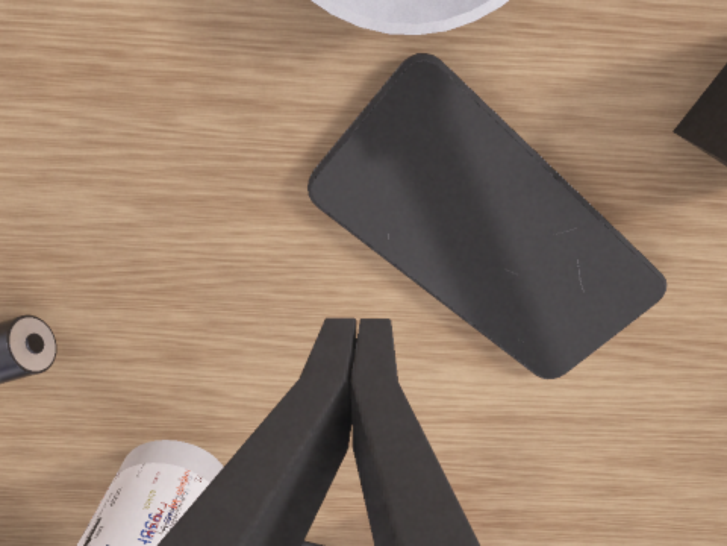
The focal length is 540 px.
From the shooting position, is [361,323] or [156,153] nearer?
[361,323]

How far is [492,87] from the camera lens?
195 millimetres

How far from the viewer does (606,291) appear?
22.3 cm

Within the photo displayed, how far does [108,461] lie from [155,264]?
127mm

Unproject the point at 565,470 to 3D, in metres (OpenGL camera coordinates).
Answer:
(0.109, -0.106, -0.286)

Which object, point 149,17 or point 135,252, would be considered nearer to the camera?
point 149,17

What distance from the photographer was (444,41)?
188mm

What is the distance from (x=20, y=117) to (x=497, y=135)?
176 millimetres

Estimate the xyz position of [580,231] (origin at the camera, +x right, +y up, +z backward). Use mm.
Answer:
(86, 17, -211)

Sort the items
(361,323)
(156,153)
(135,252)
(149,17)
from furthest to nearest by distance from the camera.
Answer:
(135,252)
(156,153)
(149,17)
(361,323)

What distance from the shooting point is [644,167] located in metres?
0.206

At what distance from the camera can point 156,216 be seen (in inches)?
8.89

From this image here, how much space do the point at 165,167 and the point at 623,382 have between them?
226 mm

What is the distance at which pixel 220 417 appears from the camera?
0.277 metres

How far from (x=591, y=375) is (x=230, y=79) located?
20.4 centimetres

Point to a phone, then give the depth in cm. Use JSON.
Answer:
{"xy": [482, 220], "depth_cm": 21.1}

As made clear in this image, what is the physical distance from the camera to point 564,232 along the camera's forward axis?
21.1 cm

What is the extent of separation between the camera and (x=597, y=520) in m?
0.304
